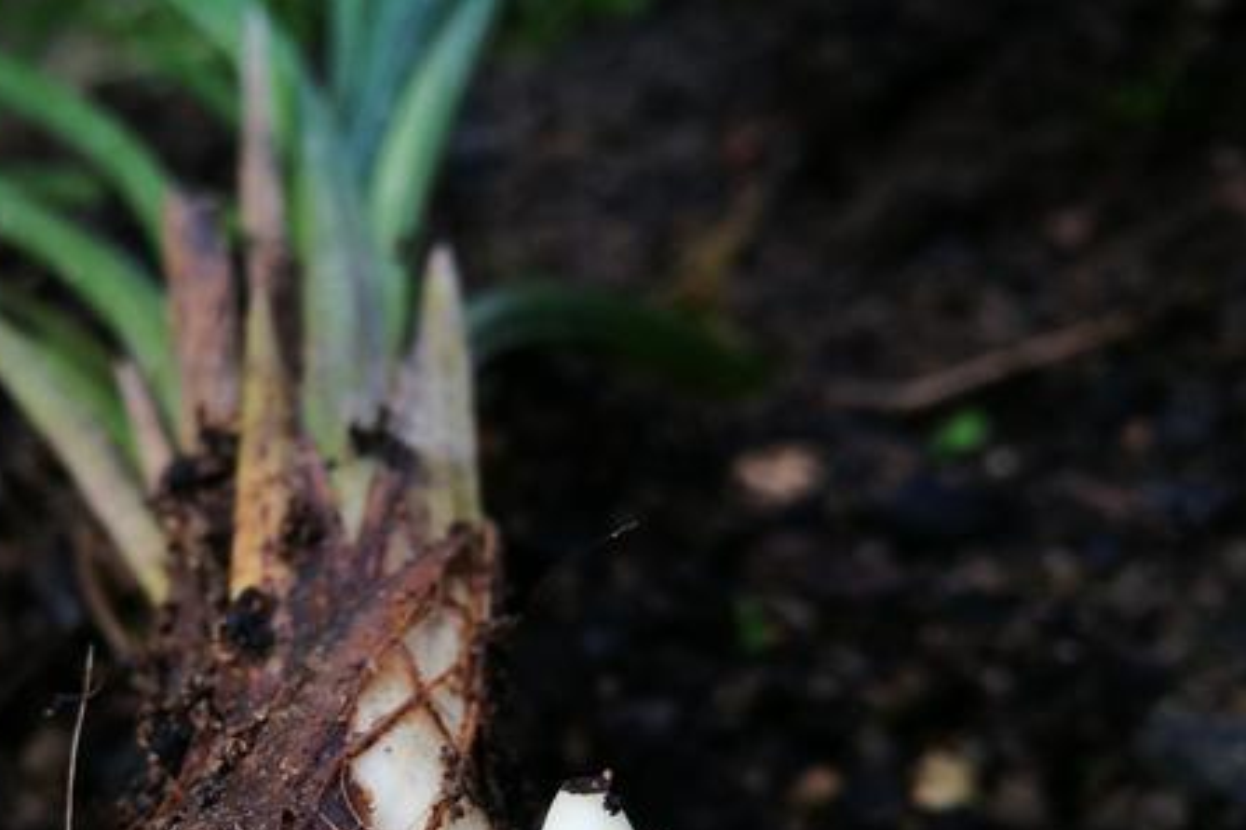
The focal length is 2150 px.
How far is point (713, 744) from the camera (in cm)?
25.7
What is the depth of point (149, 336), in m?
0.253
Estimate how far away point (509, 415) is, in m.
0.307
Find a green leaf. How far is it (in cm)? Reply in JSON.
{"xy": [336, 286], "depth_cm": 24.3}
